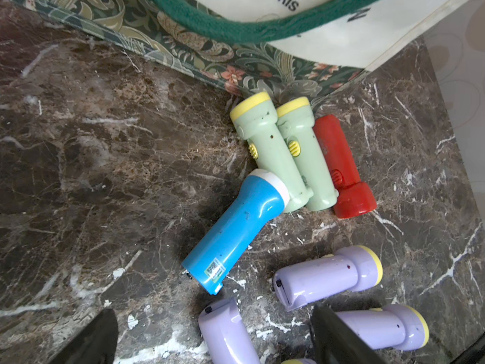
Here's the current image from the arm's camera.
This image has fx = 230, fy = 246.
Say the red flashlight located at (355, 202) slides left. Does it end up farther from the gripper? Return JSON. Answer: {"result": false}
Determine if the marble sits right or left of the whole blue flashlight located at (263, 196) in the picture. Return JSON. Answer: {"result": "left"}
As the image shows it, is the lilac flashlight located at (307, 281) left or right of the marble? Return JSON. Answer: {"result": "right"}
